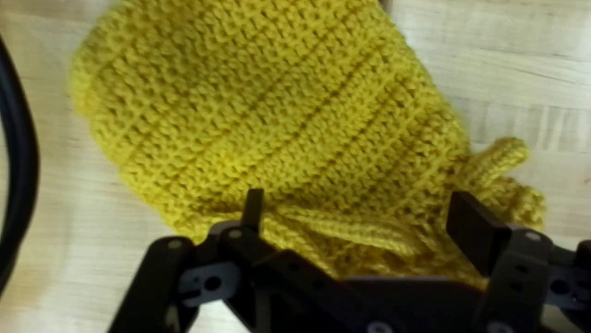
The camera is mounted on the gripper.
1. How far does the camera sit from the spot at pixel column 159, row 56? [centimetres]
16.1 cm
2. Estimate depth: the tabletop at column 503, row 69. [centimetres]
19.6 cm
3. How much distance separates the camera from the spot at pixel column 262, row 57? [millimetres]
173 mm
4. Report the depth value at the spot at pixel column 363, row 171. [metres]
0.184 m
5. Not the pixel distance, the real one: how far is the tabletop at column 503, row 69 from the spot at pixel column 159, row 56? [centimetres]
18.8 cm
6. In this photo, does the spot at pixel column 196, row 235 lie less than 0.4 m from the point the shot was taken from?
yes
